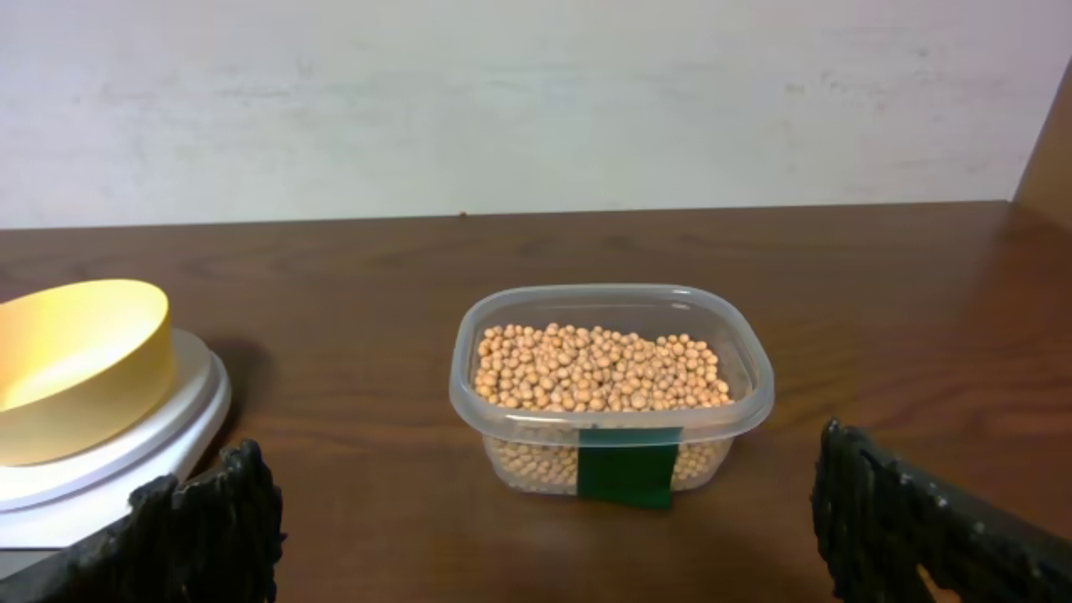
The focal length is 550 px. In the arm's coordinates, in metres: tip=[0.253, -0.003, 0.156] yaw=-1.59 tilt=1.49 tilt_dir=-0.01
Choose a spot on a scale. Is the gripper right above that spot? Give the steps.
Scale: at (64, 494)
Where the gripper would land: below the image
Offset right in the image ≈ -0.239 m
Offset up in the image ≈ 0.118 m
Image right, in the arm's axes = (cos(yaw), sin(yaw)) = (cos(-1.59), sin(-1.59)) = (-0.019, -1.000)
Image up, in the arm's axes = (-sin(yaw), cos(yaw)) = (1.000, -0.019)
Move = offset right × image right + offset up × image up = -0.239 × (-0.019, -1.000) + 0.118 × (1.000, -0.019) = (0.123, 0.237) m
Target = tip + move = (0.253, -0.003) + (0.123, 0.237) = (0.376, 0.234) m
Distance to move = √(0.123² + 0.237²) = 0.267 m
Lined up (within 0.02 m)? 0.267 ≥ 0.02, so no
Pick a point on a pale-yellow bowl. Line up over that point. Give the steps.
Pale-yellow bowl: at (87, 354)
Where the gripper would land: below the image
Offset right in the image ≈ -0.277 m
Offset up in the image ≈ 0.202 m
Image right, in the arm's axes = (cos(yaw), sin(yaw)) = (cos(-1.59), sin(-1.59)) = (-0.019, -1.000)
Image up, in the arm's axes = (-sin(yaw), cos(yaw)) = (1.000, -0.019)
Move = offset right × image right + offset up × image up = -0.277 × (-0.019, -1.000) + 0.202 × (1.000, -0.019) = (0.207, 0.273) m
Target = tip + move = (0.253, -0.003) + (0.207, 0.273) = (0.460, 0.270) m
Distance to move = √(0.207² + 0.273²) = 0.343 m
Lined up before the move (within 0.02 m)? 0.343 ≥ 0.02, so no
